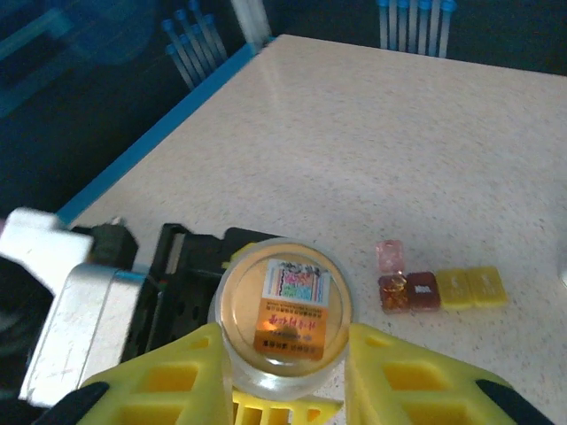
From the camera's view, relative to the sticker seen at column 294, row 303, the blue strip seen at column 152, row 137 is on the left.
Vertical direction in the photo, the sticker to the blue strip: up.
With the sticker as reference, camera depth of the blue strip: farther.
